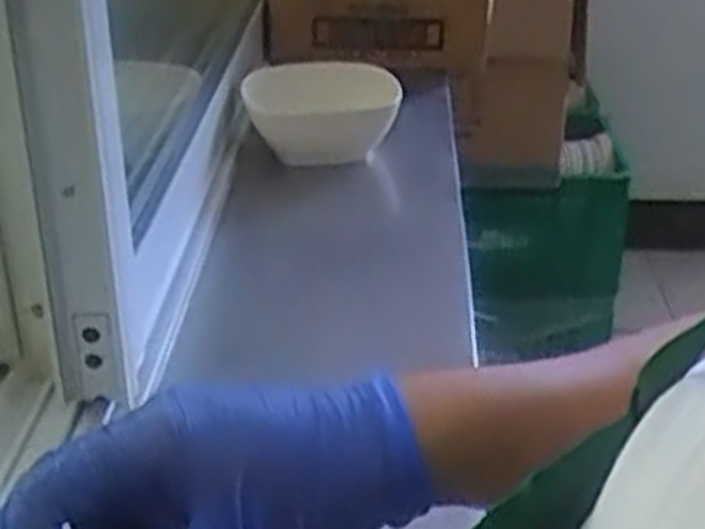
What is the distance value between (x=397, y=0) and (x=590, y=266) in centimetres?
102.2

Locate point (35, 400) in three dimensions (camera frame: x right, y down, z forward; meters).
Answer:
(-0.174, 0.074, 0.602)

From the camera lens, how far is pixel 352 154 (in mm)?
941

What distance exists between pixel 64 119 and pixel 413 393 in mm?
334

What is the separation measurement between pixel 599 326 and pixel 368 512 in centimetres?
190.3

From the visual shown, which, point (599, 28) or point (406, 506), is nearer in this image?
point (406, 506)

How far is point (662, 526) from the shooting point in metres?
0.237

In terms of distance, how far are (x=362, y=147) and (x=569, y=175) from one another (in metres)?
1.310

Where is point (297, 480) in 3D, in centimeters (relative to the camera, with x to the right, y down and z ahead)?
(-1.7, 6.8, 34.5)

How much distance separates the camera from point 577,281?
81.02 inches

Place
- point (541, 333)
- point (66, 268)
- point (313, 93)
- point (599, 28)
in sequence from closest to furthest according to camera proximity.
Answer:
point (66, 268), point (313, 93), point (541, 333), point (599, 28)

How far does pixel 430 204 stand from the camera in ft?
3.514

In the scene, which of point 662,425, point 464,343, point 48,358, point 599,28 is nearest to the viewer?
point 662,425

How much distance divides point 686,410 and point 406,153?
0.770 metres

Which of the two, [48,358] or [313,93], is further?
[313,93]

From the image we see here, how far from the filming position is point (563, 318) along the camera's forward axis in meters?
2.161

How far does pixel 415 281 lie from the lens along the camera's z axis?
3.538ft

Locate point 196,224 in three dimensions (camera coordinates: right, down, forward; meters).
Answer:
(-0.116, -0.030, 0.818)

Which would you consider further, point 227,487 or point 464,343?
point 464,343

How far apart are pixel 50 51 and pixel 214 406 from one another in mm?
293

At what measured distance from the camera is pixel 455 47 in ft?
3.915

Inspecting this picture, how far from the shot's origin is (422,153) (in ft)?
3.428

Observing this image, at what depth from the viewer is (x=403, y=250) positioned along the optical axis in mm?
1052
